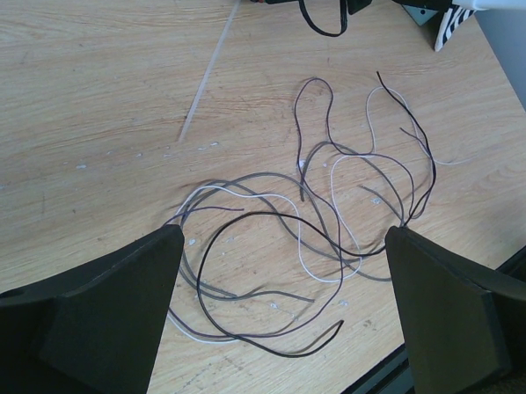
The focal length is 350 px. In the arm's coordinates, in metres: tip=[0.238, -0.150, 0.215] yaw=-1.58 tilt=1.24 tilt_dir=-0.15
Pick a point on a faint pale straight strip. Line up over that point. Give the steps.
Faint pale straight strip: at (237, 3)
Where the gripper would land: (189, 279)
Error right in the picture ≈ 0.028 m
Error up in the picture ≈ 0.351 m
Picture right, in the arm's axes = (cos(yaw), sin(yaw)) = (cos(-1.58), sin(-1.58)) = (-0.009, -1.000)
Picture up, in the arm's axes = (-sin(yaw), cos(yaw)) = (1.000, -0.009)
Move = error right · picture right + error up · picture up = 0.028 · (-0.009, -1.000) + 0.351 · (1.000, -0.009) = (0.351, -0.031) m
New position = tip + move = (0.238, -0.150) + (0.351, -0.031) = (0.589, -0.181) m
Distance to move = √(0.351² + (-0.031)²) = 0.352 m
Lined up already (within 0.02 m)? 0.352 ≥ 0.02, so no
